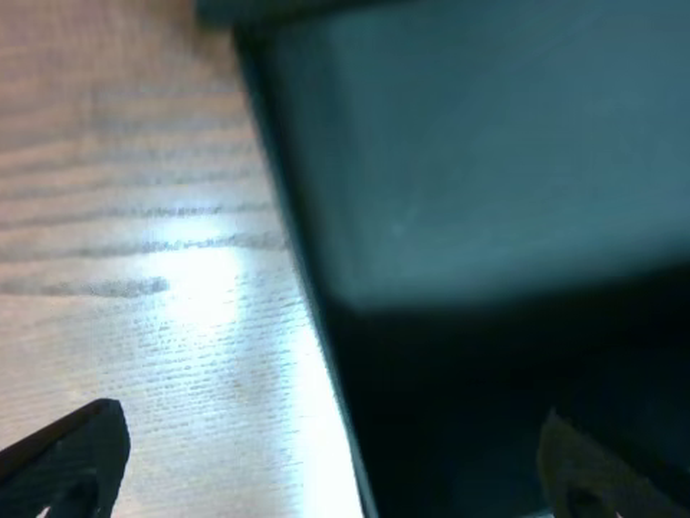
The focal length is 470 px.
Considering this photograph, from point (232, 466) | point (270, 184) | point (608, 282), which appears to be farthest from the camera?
point (232, 466)

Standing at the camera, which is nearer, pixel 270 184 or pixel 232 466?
pixel 270 184

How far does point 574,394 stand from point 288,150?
17.0 centimetres

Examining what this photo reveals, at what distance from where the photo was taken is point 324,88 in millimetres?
169

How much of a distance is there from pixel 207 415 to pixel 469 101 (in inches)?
7.40

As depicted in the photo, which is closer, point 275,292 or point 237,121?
point 237,121

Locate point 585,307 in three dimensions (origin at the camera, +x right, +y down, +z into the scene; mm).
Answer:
(118, 24, 231)

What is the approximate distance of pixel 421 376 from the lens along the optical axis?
23.6 centimetres

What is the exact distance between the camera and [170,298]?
0.655ft

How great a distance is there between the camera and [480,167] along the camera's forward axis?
7.53 inches

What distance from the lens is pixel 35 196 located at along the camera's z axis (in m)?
0.172

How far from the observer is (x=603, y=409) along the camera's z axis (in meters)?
0.208

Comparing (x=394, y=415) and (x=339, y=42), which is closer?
(x=339, y=42)

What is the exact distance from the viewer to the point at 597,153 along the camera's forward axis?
196 millimetres

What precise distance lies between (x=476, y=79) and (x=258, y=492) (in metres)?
0.238

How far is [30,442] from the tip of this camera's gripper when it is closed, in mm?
52

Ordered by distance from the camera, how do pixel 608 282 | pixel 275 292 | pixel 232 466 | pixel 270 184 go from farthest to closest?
1. pixel 232 466
2. pixel 608 282
3. pixel 275 292
4. pixel 270 184

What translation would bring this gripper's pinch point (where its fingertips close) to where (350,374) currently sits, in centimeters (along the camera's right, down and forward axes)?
(0.6, 2.3, 13.4)

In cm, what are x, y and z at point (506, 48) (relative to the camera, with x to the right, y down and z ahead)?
(5.9, -7.7, 17.2)

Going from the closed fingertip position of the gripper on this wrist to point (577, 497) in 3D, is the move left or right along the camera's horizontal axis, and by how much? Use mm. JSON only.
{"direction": "right", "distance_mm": 45}

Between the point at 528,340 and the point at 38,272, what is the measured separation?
0.740 ft

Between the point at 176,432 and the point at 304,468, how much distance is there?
0.073 meters

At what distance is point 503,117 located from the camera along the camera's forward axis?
0.184m

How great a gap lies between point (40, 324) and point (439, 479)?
0.597 ft

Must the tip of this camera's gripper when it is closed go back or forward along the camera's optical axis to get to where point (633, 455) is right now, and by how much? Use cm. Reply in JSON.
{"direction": "back", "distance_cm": 2.4}

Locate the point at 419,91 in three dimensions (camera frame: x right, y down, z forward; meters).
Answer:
(0.027, -0.062, 0.174)

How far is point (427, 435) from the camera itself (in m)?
0.216
